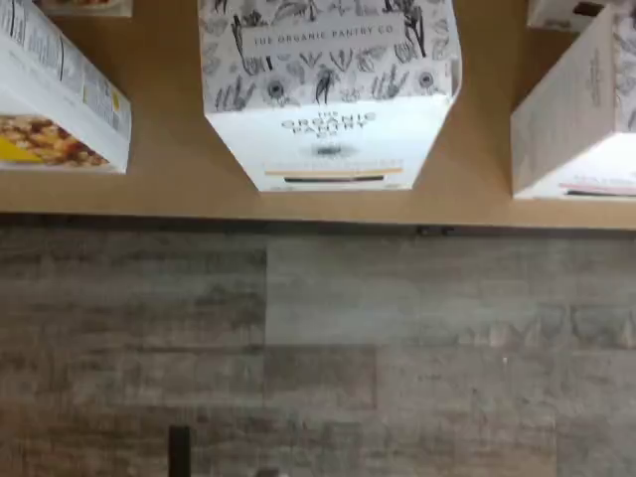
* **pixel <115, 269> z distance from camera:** 21.2 in
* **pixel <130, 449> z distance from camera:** 20.4 in
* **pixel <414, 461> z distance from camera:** 20.0 in
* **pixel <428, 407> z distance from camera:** 20.2 in
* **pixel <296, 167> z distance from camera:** 15.3 in
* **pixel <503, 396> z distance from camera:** 20.1 in
